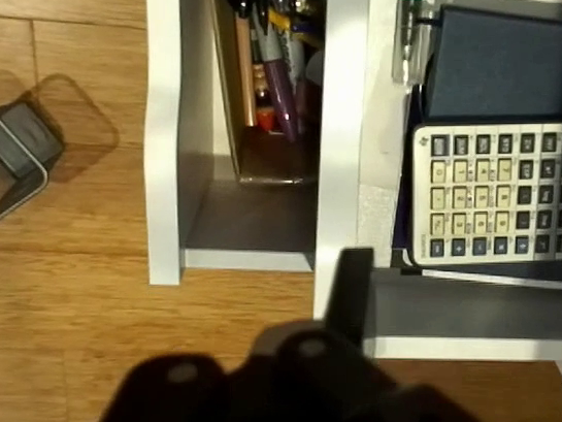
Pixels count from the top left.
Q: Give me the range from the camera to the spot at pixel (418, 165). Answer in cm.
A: 34.5 cm
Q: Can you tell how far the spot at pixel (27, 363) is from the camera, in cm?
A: 103.8 cm
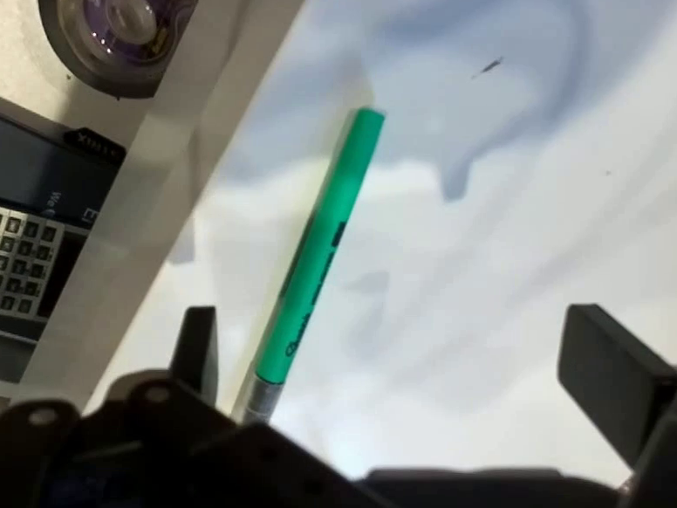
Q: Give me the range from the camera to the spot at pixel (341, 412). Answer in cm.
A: 24.4 cm
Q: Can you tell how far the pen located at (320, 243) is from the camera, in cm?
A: 19.7 cm
